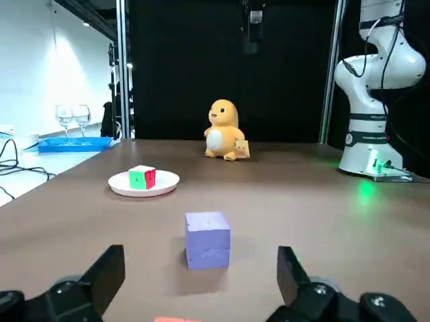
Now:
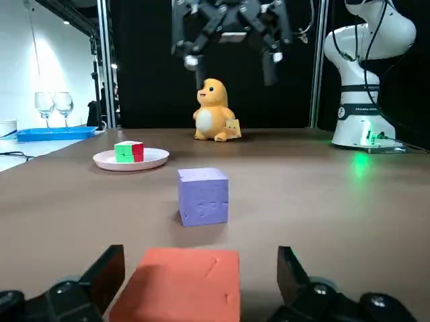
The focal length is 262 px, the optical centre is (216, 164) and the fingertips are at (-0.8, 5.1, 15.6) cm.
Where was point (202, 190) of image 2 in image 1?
[206, 238]
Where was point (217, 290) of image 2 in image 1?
out of view
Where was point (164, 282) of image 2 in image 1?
out of view
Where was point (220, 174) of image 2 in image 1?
[223, 221]
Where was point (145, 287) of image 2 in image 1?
out of view
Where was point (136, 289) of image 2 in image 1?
out of view
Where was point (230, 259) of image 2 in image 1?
out of view
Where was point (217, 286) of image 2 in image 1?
out of view
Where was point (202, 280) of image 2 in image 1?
out of view
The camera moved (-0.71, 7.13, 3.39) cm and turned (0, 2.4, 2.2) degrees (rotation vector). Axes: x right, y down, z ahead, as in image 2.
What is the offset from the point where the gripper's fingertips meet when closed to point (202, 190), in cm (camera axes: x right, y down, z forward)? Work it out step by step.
Match in image 1: (206, 238)
Lens distortion: small
Corrected for the turn = (206, 238) rotated by (0, -2.4, -2.2) degrees = (198, 239)
Disparity in y = 239 − 190 = 49 px
Pixels from centre = 239 − 164 = 75 px
Depth = (focal length × move down − pixels from centre × move ahead) / disparity = (262 × 7.13 − 75 × 3.39) / 49 = (1868.06 − 254.25) / 49 = 1613.81 / 49 = 32.9 cm
Right of the camera = (x − centre x) × depth / focal length = (202 − 216) × 32.9 / 262 = -1.8 cm
Down from the camera = (y − centre y) × depth / focal length = (190 − 164) × 32.9 / 262 = 3.3 cm
Offset = (right, down, depth) − fingertips = (-1.8, 3.3, 32.9) − (-0.8, 5.1, 15.6) = (-1.0, -1.8, 17.3) cm
Between the fingers? no
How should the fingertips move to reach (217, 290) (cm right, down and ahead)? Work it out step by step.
Match in image 1: out of view, so can't triangulate
Depth ≈ 13.7 cm
Right of the camera = (x − centre x) × depth / focal length = (217 − 216) × 13.7 / 262 = 0.1 cm
Down from the camera = (y − centre y) × depth / focal length = (290 − 164) × 13.7 / 262 = 6.6 cm
Offset = (right, down, depth) − fingertips = (0.1, 6.6, 13.7) − (-0.8, 5.1, 15.6) = (0.9, 1.5, -1.9) cm
Between the fingers? maybe
